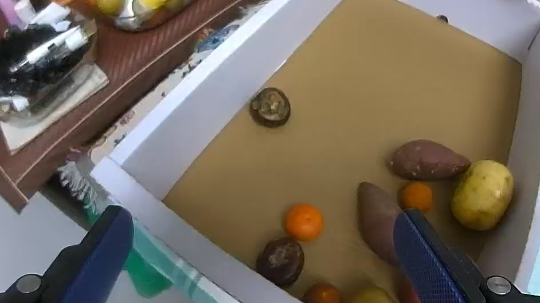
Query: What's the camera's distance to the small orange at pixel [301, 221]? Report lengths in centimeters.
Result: 29.0 centimeters
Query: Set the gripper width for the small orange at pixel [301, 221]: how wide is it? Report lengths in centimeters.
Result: 3.3 centimeters
